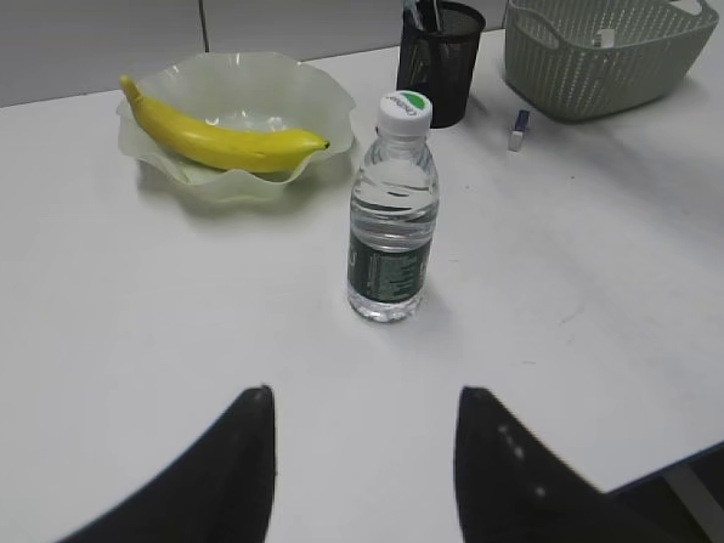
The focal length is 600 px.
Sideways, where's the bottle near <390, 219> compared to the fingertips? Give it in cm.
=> Looks like 2.1 cm right.
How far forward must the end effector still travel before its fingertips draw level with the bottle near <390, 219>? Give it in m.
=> About 0.263 m.
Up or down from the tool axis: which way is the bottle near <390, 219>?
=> Go down.
